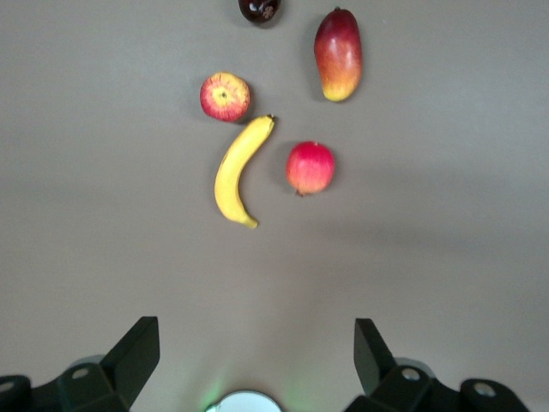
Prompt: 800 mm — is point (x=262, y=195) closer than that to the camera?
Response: yes

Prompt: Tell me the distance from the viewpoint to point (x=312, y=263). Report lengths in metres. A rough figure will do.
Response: 0.61 m

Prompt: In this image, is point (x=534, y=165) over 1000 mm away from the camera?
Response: no

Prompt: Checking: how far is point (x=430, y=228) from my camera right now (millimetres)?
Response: 575 mm

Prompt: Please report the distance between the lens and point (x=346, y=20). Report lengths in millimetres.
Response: 455 mm

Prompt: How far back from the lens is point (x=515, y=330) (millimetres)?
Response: 617 mm

